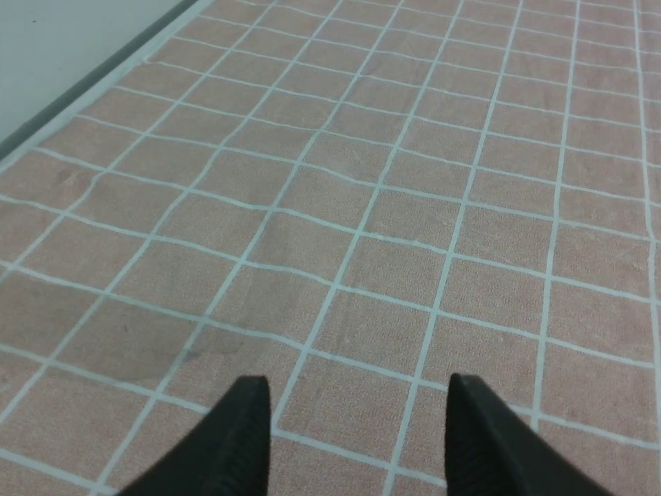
Where along the depth axis is point (371, 87), counting from the camera in cm? Answer in a sentence.
Point (371, 87) sits about 40.6 cm away.
Tell me which of point (217, 374) and point (562, 186) sits nearer to the lens. Answer in a sentence.
Point (217, 374) sits closer.
Do you think point (33, 439) or point (21, 198) is closer to the camera? Answer in a sentence.
Pretty sure it's point (33, 439).
How far is point (21, 198) located from point (217, 374) in cm? Tell me briefly.
Best guess: 14.8 cm.
How far is point (364, 246) from me, looking through this camera in cm? Tell me briefly.
29.7 cm.
What is the distance between the camera and point (622, 341) in cm? Answer in a sentence.
The depth is 26.3 cm.
